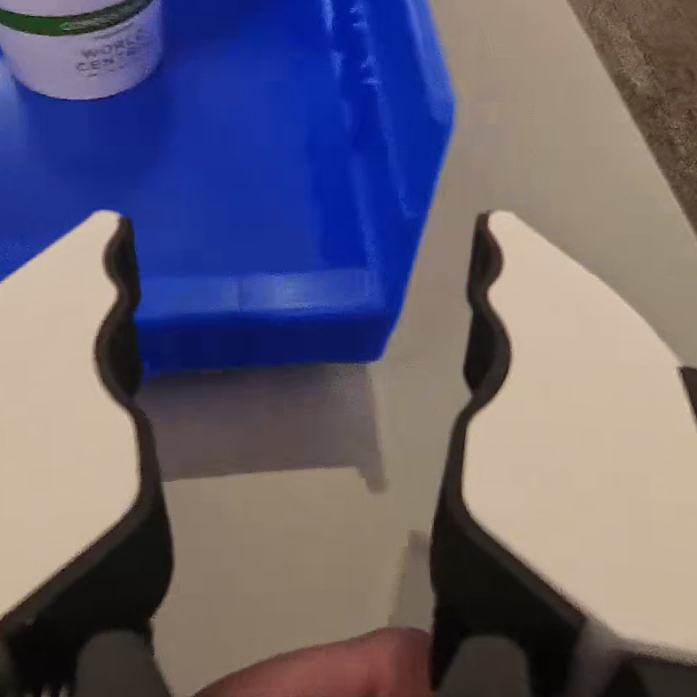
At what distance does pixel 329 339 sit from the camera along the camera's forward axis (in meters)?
0.184

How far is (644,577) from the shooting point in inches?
2.76

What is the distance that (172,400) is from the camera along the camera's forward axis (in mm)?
212

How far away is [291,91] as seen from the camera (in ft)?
0.919

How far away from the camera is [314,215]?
249mm

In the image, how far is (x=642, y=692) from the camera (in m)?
0.064

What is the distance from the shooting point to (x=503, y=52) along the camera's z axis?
30.7 centimetres

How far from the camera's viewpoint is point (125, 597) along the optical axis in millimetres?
74
